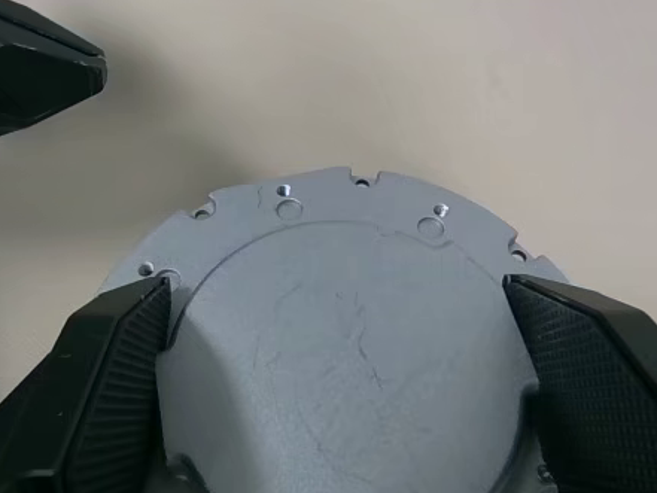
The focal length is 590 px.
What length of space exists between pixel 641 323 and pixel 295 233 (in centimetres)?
5.2

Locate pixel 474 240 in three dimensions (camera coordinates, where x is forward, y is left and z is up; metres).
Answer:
(0.105, -0.025, 0.001)

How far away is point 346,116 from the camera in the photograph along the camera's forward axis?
166mm

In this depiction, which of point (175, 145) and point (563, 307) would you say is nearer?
point (563, 307)

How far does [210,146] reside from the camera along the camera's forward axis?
157 mm

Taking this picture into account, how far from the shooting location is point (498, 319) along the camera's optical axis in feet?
0.313

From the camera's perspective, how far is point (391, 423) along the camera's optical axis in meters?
0.085

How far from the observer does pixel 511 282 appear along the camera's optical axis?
0.098 meters

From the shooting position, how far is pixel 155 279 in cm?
9.4

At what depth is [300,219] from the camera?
10.3 cm

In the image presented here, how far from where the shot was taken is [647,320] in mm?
78

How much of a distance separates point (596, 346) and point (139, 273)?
7.0cm

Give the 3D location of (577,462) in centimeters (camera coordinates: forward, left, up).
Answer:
(7.9, -3.2, -2.8)

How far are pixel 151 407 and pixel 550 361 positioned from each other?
0.188 ft

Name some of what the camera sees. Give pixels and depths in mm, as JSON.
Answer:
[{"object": "lid", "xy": [350, 396], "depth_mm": 87}]

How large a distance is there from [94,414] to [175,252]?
4.2 cm

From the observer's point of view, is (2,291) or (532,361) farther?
(2,291)
